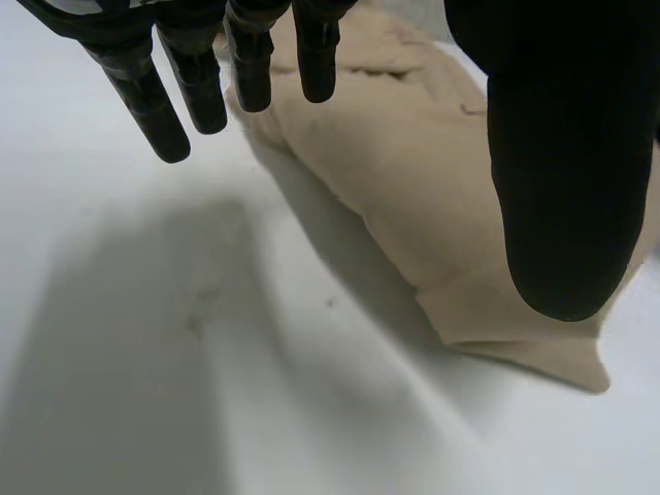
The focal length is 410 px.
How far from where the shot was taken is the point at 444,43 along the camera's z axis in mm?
866
